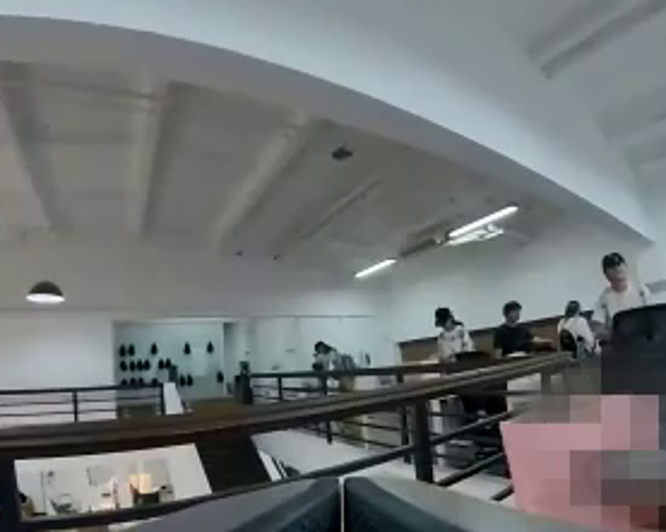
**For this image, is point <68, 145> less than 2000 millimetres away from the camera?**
No

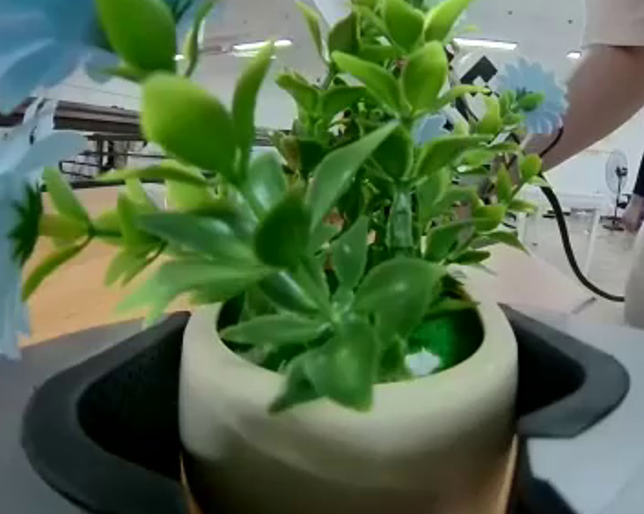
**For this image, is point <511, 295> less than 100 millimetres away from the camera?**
No

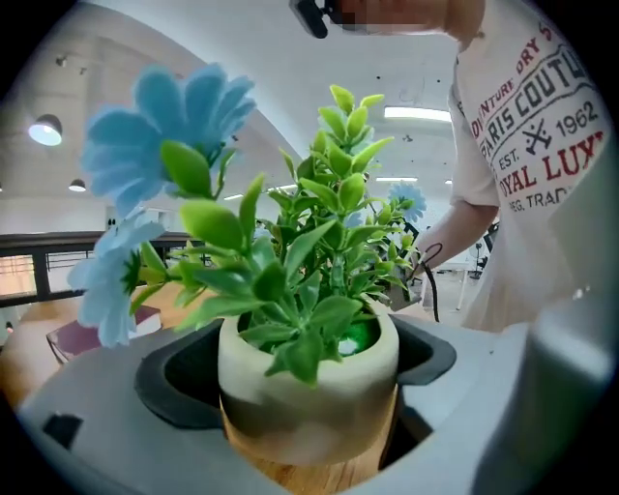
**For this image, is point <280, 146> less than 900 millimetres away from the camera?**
No

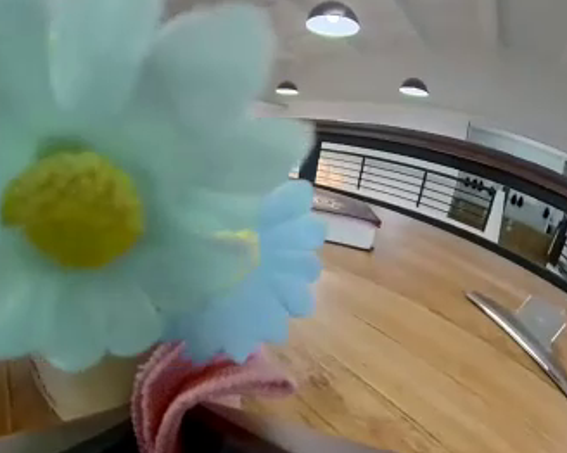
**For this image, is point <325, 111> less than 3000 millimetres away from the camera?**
No

